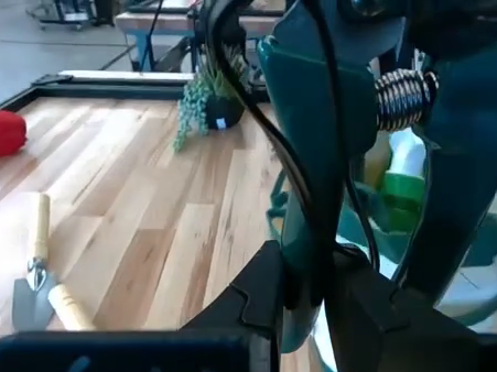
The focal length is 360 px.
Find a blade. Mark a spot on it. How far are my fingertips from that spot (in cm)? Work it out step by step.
Where the fingertips would meet: pixel (301, 263), depth ≈ 11.0 cm
Blade: pixel (31, 309), depth ≈ 29.7 cm
Forward = object depth - fingertip depth = 29.7 - 11.0 = 18.7 cm
Right of the fingertips ≈ -20.9 cm
Down from the fingertips ≈ 7.2 cm
Total distance = √(forward² + right² + down²) = √(18.7² + (-20.9)² + 7.2²) = 29.0 cm
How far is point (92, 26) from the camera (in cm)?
468.8
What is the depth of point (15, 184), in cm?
45.8
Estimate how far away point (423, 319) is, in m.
0.061
